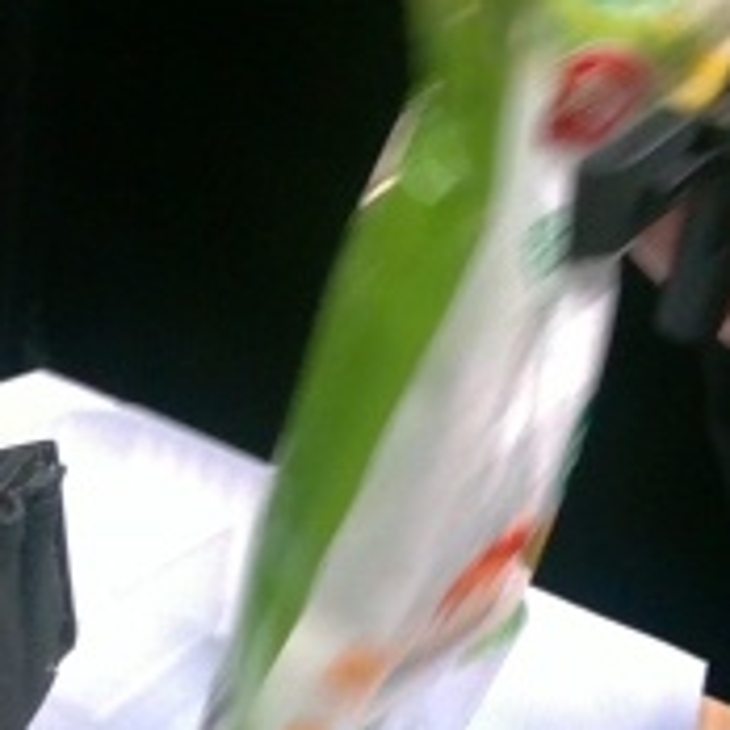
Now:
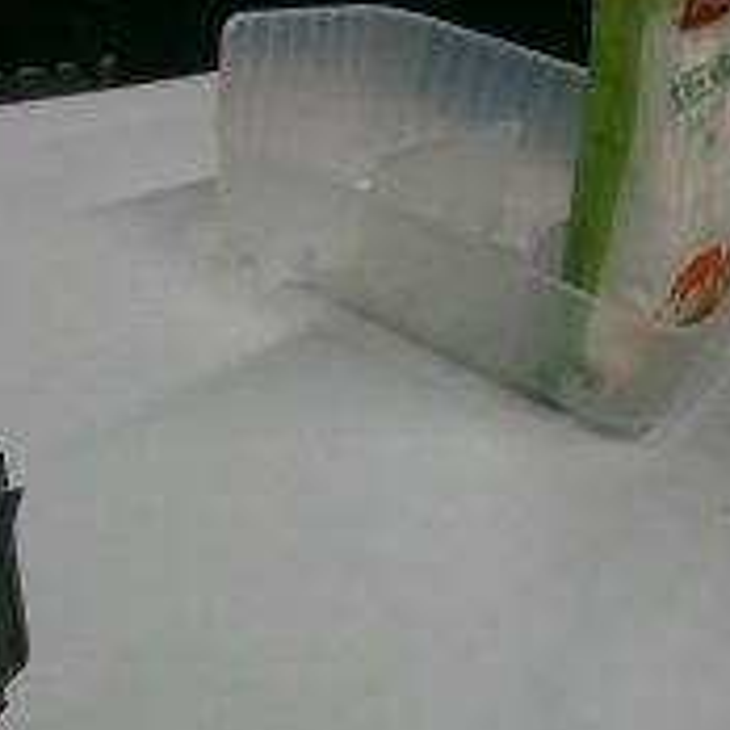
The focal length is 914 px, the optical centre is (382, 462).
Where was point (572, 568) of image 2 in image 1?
out of view
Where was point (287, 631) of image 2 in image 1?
out of view
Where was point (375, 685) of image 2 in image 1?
out of view
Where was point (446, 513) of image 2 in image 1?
out of view
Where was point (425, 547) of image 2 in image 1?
out of view
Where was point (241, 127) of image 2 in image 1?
out of view
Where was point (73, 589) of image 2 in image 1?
out of view
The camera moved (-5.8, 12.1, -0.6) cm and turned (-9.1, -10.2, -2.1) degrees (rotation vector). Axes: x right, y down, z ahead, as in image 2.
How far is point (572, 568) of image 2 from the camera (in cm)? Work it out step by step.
Same point in image 1: out of view, so can't triangulate
Estimated depth ≈ 27.8 cm
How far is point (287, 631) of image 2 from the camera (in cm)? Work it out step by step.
Same point in image 1: out of view, so can't triangulate
Estimated depth ≈ 23.7 cm
